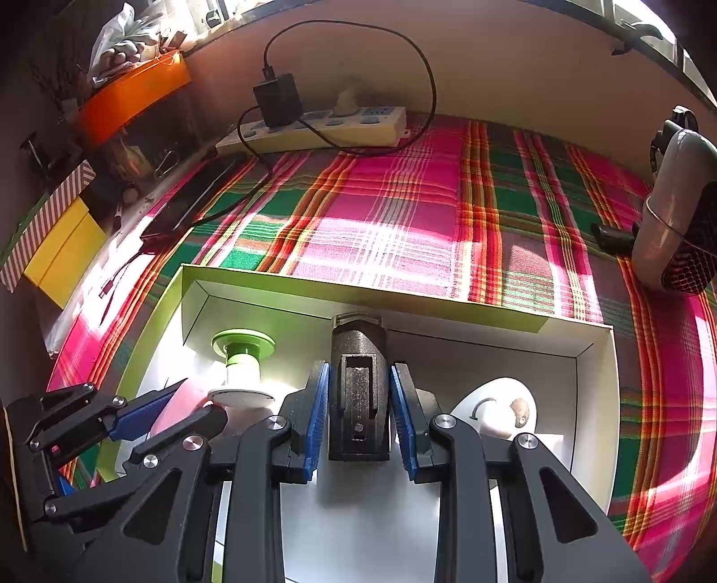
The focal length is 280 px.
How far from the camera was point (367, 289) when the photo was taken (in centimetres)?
11.8

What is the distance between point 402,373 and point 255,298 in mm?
98

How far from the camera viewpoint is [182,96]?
315 millimetres

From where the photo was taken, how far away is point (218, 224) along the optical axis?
0.230 m

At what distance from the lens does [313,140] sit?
27.4 cm

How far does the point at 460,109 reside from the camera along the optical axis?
28.9 cm

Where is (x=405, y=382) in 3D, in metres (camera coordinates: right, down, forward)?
(0.019, 0.031, 0.101)

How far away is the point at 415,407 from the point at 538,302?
108 mm

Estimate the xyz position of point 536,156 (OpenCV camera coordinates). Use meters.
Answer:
(0.203, -0.163, 0.230)

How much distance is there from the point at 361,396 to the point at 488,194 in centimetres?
18.9

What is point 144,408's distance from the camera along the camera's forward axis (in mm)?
98

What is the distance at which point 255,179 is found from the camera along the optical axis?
0.267 meters

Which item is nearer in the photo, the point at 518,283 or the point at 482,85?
the point at 518,283

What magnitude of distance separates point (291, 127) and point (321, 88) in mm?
116

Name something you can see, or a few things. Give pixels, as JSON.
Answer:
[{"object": "orange box", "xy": [135, 95]}]

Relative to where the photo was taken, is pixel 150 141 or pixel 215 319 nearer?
pixel 215 319

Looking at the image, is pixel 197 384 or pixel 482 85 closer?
pixel 197 384

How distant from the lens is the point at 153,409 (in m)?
0.103
